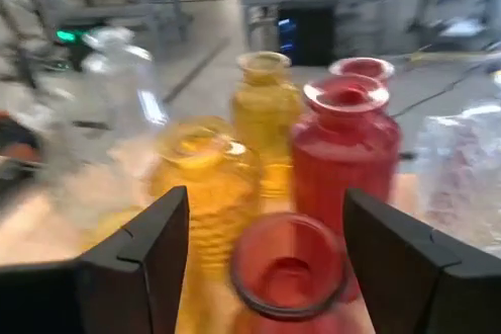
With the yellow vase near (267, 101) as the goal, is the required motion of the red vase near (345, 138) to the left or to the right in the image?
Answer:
Left
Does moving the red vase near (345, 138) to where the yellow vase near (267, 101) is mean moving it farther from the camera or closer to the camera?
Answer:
Farther
